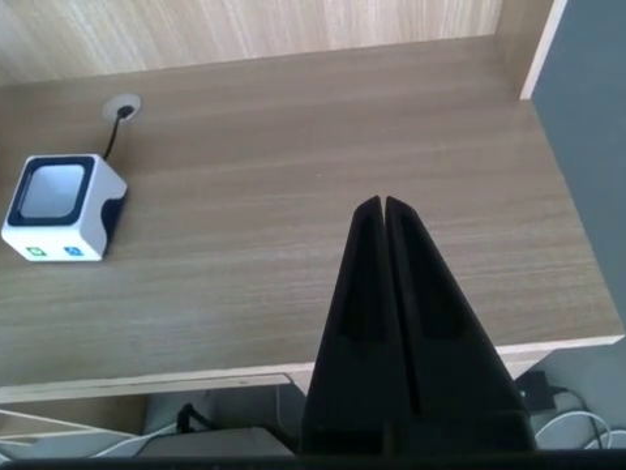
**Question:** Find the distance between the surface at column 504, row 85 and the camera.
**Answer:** That's 23 in.

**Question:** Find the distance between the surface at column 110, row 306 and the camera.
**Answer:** That's 19 in.

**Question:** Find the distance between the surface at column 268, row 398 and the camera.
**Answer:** That's 44 in.

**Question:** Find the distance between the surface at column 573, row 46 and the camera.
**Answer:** That's 65 in.

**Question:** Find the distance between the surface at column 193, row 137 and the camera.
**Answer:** That's 24 in.

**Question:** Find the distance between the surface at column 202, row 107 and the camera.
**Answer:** That's 25 in.

